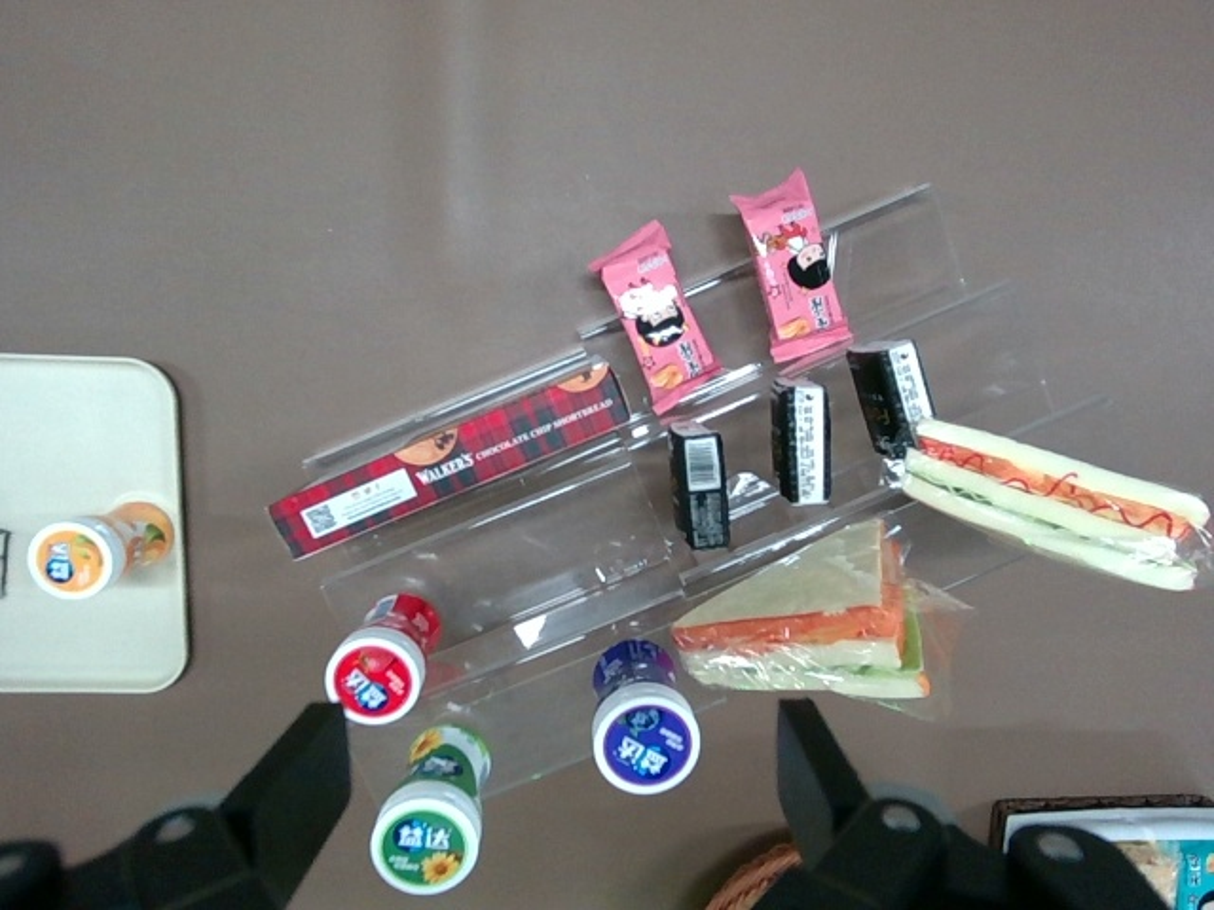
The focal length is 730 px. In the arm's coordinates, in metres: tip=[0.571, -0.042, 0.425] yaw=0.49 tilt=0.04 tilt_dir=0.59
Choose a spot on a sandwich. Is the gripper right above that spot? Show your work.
Sandwich: pixel (1110, 522)
Going straight down, the gripper lands at: (586, 459)
Error right in the picture ≈ 0.268 m
Error up in the picture ≈ -0.012 m
Picture right, in the arm's axes = (cos(yaw), sin(yaw)) = (cos(0.49), sin(0.49)) = (0.882, 0.471)
Picture up, in the arm's axes = (-sin(yaw), cos(yaw)) = (-0.471, 0.882)
Move = error right * picture right + error up * picture up = 0.268 * (0.882, 0.471) + (-0.012) * (-0.471, 0.882) = (0.242, 0.116) m
New position = tip + move = (0.571, -0.042) + (0.242, 0.116) = (0.813, 0.074) m
Distance to move = sqrt(0.242^2 + 0.116^2) = 0.268 m
Lined up (within 0.02 m)? 0.268 >= 0.02, so no
